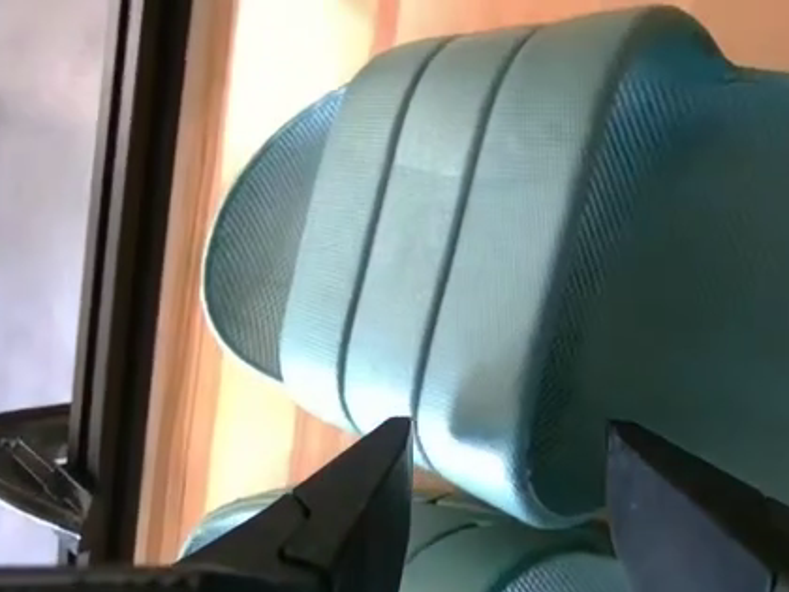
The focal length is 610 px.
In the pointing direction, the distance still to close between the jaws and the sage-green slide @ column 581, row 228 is 1.0 cm.
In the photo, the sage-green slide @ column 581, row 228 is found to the right of the gripper.
